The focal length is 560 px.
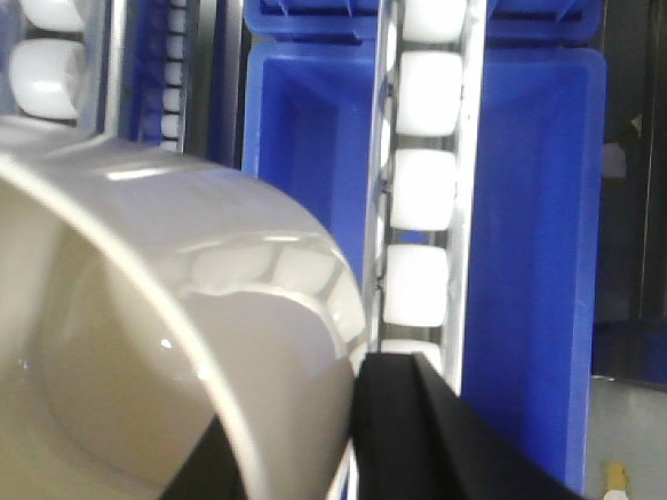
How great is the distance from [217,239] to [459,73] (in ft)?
0.49

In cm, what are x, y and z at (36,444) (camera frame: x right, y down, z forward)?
(-7.9, 5.1, 15.1)

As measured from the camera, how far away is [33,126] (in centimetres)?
10.4

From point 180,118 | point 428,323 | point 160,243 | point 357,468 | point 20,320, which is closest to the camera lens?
point 160,243

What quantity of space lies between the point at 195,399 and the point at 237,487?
0.285ft

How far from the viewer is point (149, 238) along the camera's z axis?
75 mm

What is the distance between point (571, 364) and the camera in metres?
0.54

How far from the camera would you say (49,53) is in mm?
214

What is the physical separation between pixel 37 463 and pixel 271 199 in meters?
0.10

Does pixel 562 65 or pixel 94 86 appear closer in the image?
pixel 94 86

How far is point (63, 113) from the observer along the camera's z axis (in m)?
0.22

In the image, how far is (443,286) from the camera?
0.21m

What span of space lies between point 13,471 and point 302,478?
95 mm

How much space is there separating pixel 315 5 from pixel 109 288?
461mm

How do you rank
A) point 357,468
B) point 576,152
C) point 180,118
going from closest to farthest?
point 357,468, point 576,152, point 180,118

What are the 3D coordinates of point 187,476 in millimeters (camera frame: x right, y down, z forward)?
(-20, 31, 79)

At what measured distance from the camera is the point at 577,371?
0.54 meters

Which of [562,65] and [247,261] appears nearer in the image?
[247,261]

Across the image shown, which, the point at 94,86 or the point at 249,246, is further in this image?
the point at 94,86

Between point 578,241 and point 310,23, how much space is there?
338 mm

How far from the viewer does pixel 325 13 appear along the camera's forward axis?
567 millimetres

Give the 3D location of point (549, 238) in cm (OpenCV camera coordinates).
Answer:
(21.1, -1.1, 55.5)

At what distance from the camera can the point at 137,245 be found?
7.2 cm
